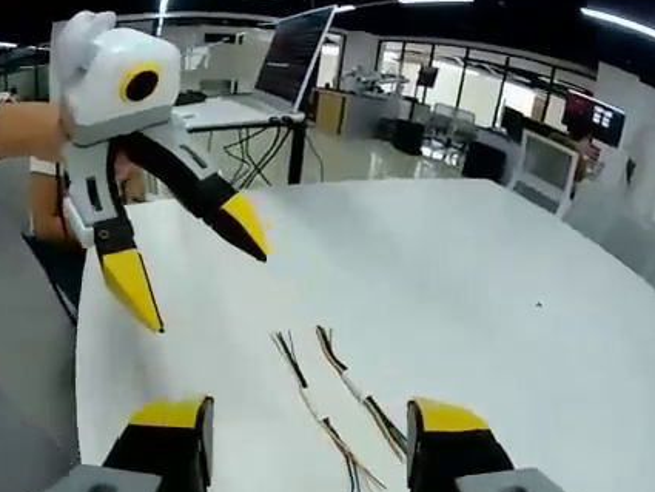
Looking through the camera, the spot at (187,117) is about 58.0 centimeters away.
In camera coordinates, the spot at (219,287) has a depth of 36.6 centimeters.
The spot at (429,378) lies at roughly 29.3 centimeters from the camera.
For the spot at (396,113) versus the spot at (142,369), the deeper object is the spot at (396,113).
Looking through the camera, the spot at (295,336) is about 31.8 centimeters away.
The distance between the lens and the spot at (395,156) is 432.8 centimeters.
